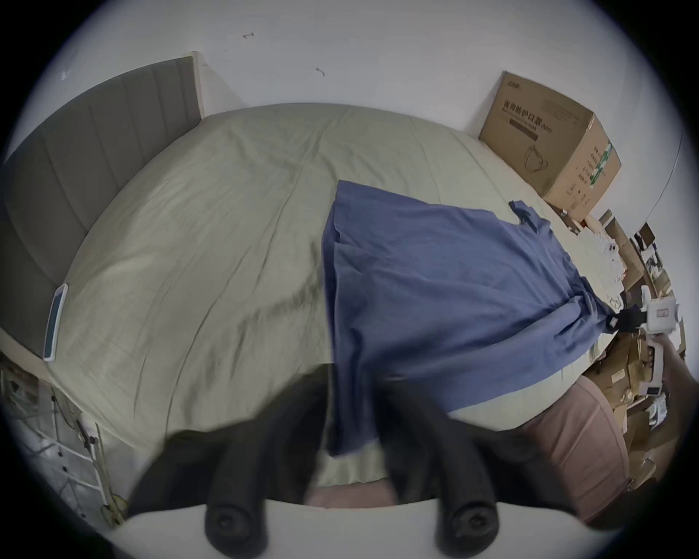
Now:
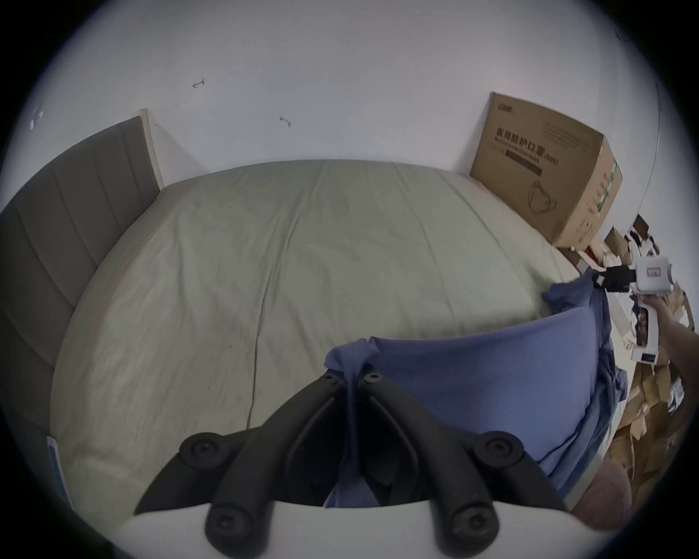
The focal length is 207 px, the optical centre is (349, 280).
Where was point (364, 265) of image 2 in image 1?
[375, 152]
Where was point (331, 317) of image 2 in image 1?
[351, 166]
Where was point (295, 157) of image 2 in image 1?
[325, 101]
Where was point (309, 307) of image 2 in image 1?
[336, 161]
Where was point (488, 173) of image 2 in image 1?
[493, 137]
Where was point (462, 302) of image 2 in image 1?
[444, 182]
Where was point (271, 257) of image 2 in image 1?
[310, 142]
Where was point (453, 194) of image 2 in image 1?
[455, 141]
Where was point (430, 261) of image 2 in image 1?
[423, 161]
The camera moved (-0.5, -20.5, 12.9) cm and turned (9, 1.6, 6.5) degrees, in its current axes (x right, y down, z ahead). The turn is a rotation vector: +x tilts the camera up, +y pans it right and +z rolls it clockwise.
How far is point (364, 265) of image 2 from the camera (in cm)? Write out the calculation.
Same point in image 1: (375, 152)
Lens distortion: too large to triangulate
Depth ≈ 33.2 cm
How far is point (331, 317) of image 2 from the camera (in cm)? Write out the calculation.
Same point in image 1: (351, 166)
Lens distortion: too large to triangulate
Depth ≈ 26.2 cm
